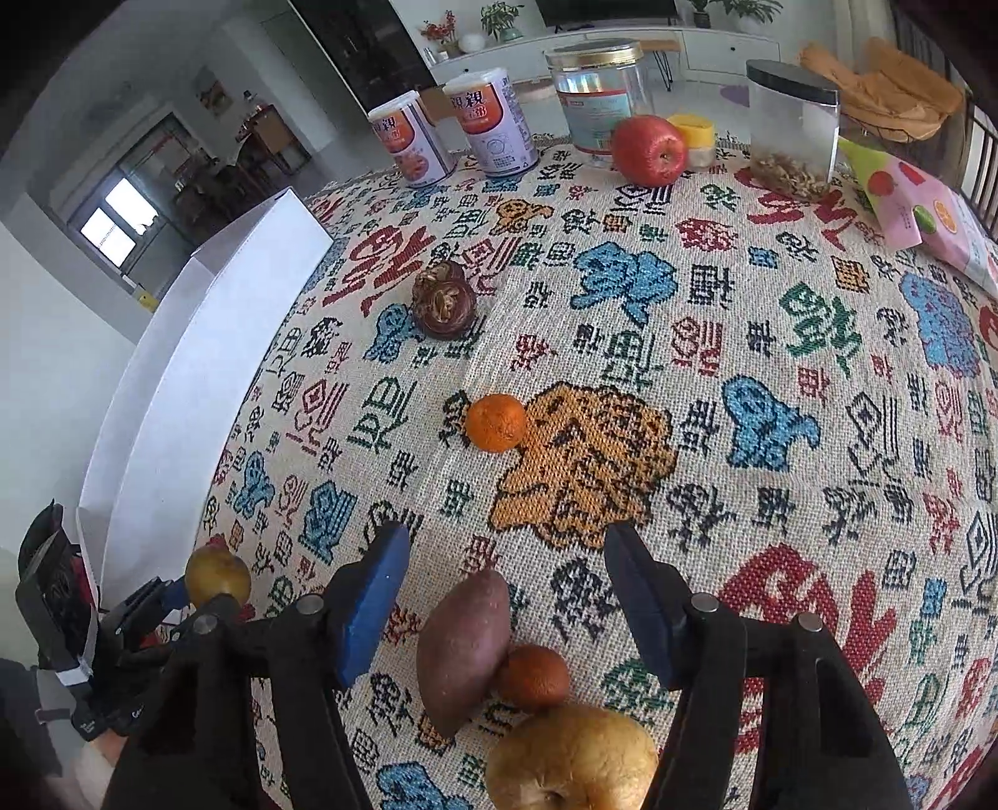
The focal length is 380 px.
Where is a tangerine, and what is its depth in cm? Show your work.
Position in the image: (495, 422)
Edges: (466, 437), (526, 409)
Size in the image = sqrt((526 - 466)^2 + (437 - 409)^2) = 66 px
True size ≈ 3.5 cm
Distance = focal length * true size / size in the image = 380 * 3.5 / 66 = 20.2 cm
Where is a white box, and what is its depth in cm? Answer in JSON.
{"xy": [206, 373], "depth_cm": 28.3}
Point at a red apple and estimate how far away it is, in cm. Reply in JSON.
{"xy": [649, 149], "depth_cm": 22.4}
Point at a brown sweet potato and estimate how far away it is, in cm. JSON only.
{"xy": [461, 645], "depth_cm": 13.7}
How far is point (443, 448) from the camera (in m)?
0.220
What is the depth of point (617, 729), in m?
0.103
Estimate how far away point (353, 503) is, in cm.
22.8
